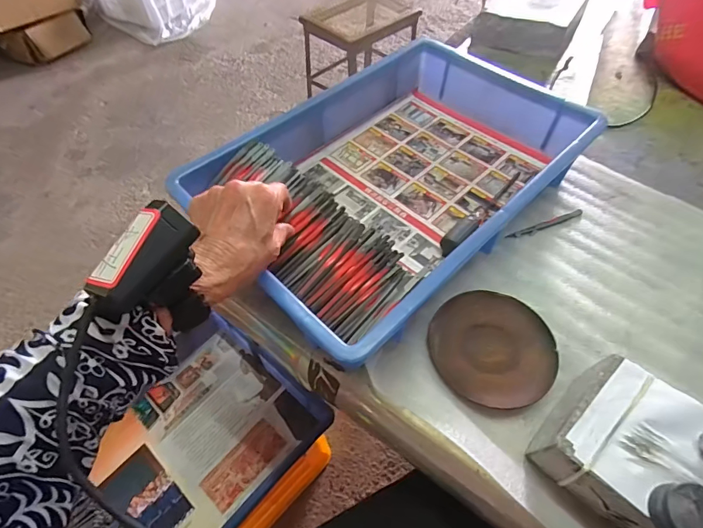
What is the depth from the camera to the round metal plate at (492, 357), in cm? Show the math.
Opposite edges: (426, 347), (557, 347)
Real size across the line of sight ≈ 12.4 cm
Apparent size = 557 - 426 = 131 px
Focal length ≈ 400 px
Distance = focal length * real size / apparent size = 400 * 12.4 / 131 = 37.9 cm
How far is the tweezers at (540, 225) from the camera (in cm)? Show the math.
Opposite edges: (506, 238), (582, 211)
Real size across the line of sight ≈ 9.7 cm
Apparent size = sqrt((582 - 506)^2 + (238 - 211)^2) = 81 px
Distance = focal length * real size / apparent size = 400 * 9.7 / 81 = 47.9 cm
